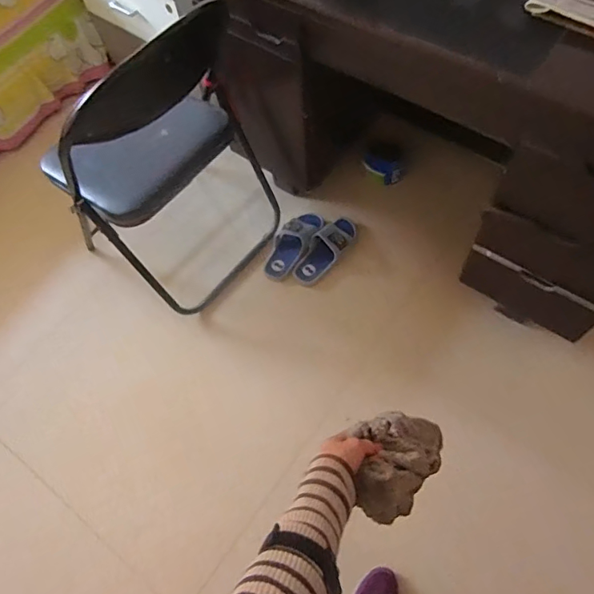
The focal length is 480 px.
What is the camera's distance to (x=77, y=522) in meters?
1.180

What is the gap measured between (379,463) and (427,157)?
4.010 ft

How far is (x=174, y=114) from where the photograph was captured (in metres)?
1.214

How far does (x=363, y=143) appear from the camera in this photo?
1.504 metres

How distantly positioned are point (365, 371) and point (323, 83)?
2.849 feet

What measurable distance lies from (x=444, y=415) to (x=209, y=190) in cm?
105.1

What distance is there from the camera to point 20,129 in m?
1.727

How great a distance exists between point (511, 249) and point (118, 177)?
960 mm

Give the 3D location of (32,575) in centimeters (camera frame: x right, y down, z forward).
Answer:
(-63.8, 67.3, 115.6)

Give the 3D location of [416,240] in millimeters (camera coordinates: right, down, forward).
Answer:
(376, -177, 1502)

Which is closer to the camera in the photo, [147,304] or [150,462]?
[150,462]

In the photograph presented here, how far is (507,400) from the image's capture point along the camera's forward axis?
4.295ft

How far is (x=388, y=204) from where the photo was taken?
1541 millimetres

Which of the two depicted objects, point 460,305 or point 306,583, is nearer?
point 306,583

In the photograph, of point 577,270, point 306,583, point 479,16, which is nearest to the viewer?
point 306,583

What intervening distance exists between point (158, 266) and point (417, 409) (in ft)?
2.990

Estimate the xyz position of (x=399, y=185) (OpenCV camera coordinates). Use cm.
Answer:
(33.1, -36.2, 155.0)

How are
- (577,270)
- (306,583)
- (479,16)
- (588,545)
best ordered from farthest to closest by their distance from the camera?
(588,545), (577,270), (479,16), (306,583)

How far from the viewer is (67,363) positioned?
139.5cm

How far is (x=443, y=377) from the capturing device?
1.376 m

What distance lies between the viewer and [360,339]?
1412 millimetres

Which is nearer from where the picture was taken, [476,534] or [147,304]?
[476,534]

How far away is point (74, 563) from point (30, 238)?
4.216ft
